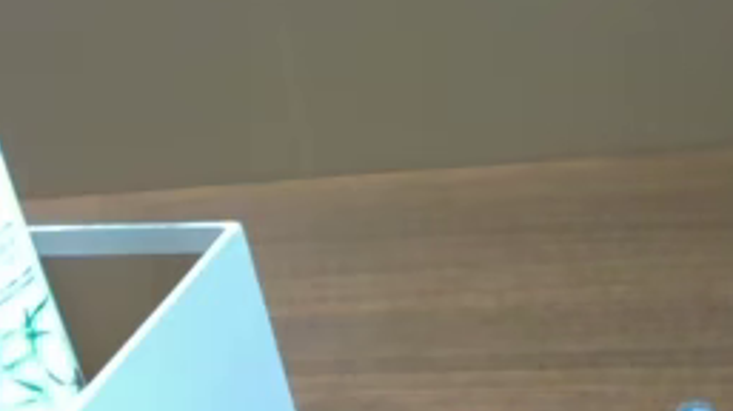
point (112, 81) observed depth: 67 cm
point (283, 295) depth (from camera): 53 cm
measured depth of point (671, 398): 38 cm
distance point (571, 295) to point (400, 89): 21 cm
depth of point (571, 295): 47 cm
